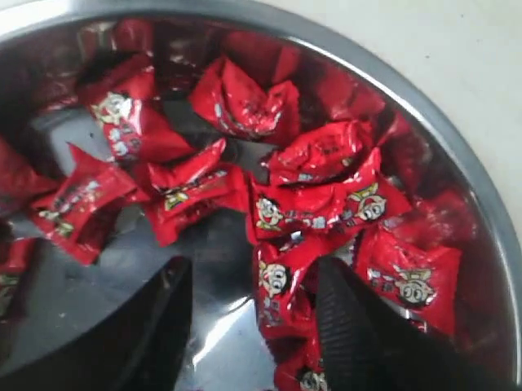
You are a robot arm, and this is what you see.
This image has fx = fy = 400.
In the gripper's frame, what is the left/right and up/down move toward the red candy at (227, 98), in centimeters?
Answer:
Left by 1.0cm, up by 5.1cm
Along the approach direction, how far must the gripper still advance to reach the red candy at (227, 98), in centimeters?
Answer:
Approx. 3.1cm
